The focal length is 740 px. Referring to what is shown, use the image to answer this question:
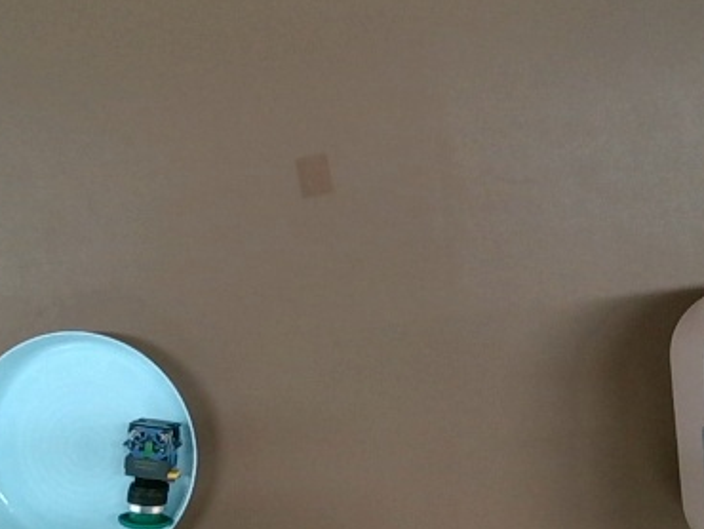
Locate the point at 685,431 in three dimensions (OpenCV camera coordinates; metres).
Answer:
(0.222, 0.111, 0.482)

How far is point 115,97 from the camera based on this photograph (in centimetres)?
56.1

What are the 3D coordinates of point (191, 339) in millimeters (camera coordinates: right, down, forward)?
(-122, 58, 555)

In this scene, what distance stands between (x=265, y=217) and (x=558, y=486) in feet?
0.969

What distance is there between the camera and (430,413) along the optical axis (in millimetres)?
543

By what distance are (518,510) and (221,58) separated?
0.402 meters

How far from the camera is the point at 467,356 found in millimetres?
543

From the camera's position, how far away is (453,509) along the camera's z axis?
1.774 feet

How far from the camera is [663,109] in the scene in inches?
21.20

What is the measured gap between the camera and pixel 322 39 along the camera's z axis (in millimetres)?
553

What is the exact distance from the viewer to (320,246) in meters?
0.550

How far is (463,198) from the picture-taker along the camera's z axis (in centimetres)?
54.5

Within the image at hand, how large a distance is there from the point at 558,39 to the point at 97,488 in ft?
1.571

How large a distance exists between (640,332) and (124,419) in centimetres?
39.1

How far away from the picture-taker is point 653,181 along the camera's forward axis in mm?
538

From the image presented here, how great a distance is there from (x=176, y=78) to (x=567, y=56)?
0.285 meters

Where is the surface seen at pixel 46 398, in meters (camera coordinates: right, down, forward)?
(-0.236, 0.104, 0.558)

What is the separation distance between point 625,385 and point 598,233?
11.3 cm
